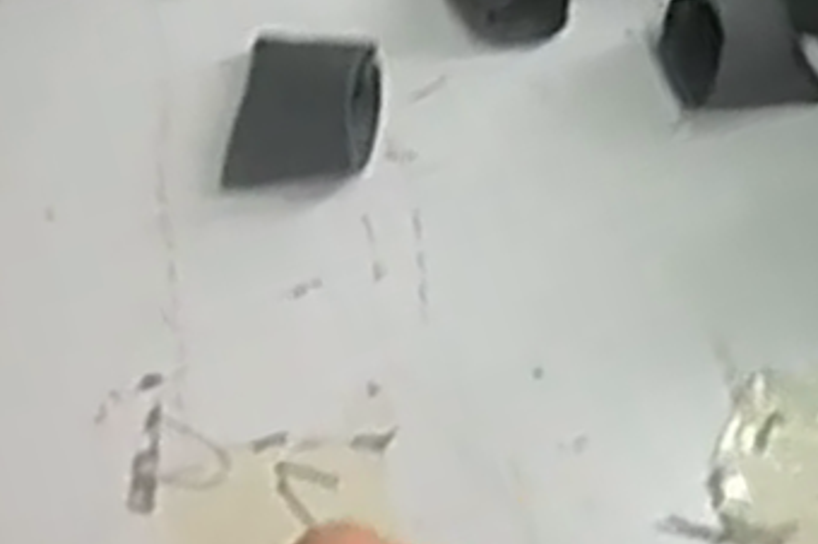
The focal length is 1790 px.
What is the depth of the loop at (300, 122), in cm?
47.5
